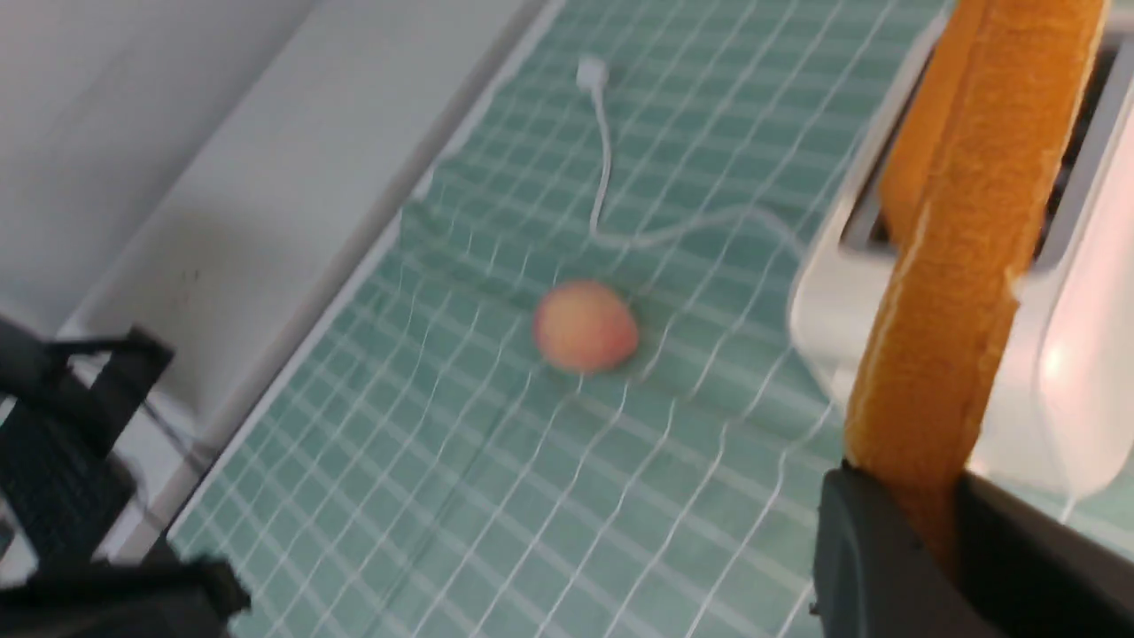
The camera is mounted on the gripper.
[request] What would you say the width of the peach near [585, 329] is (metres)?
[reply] 0.07 metres
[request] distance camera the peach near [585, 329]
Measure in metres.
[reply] 0.59 metres
